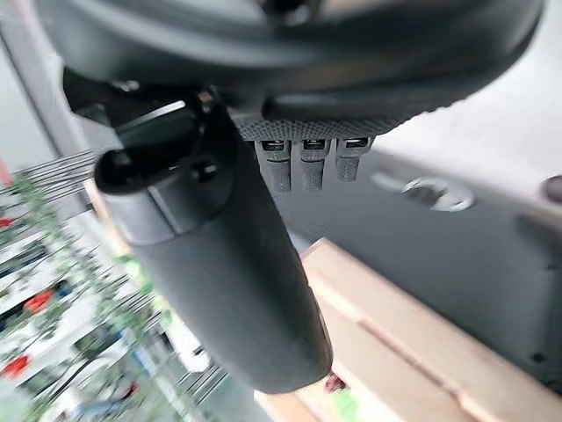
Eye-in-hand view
The point at <481, 259> farther than the point at <266, 281> by?
[1] 68.1 centimeters
[2] 38.4 centimeters
2
The point at <451, 193> farther than the point at <150, 44> by?
[1] 82.3 centimeters
[2] 56.5 centimeters
2
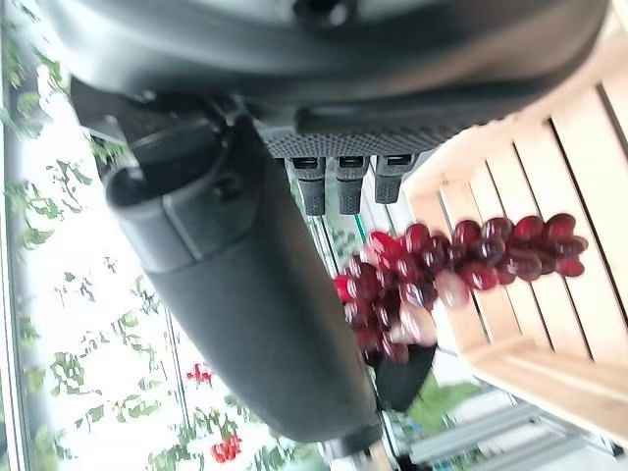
The point at <463, 135> farther than the point at <262, 330> by?
[1] 65.9 centimeters
[2] 30.0 centimeters
2
The point at <336, 345> farther than the point at <210, 72> by?
[1] 1.1 centimeters
[2] 5.4 centimeters
[3] 3.2 centimeters
[4] 1.9 centimeters
3
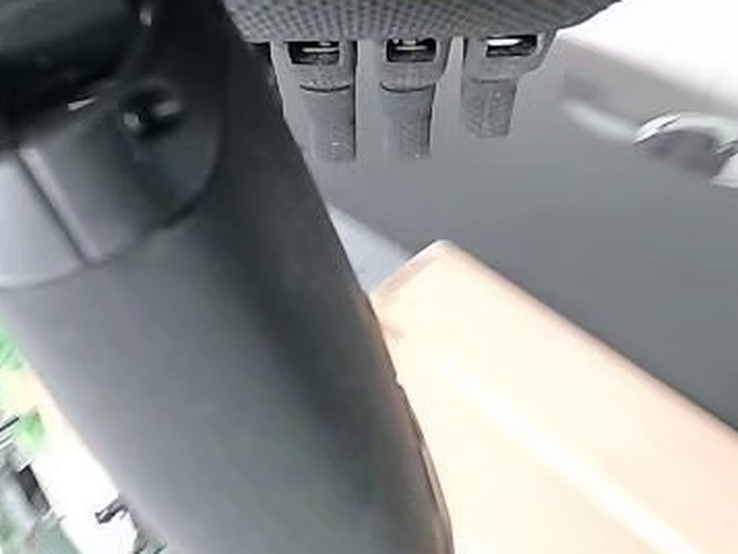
The point at <563, 445> farther than the point at <280, 222> by?
[1] 26.3 centimeters
[2] 12.0 centimeters
1
The point at <404, 364> farther than the point at <166, 267> by?
[1] 54.8 centimeters
[2] 29.1 centimeters
2
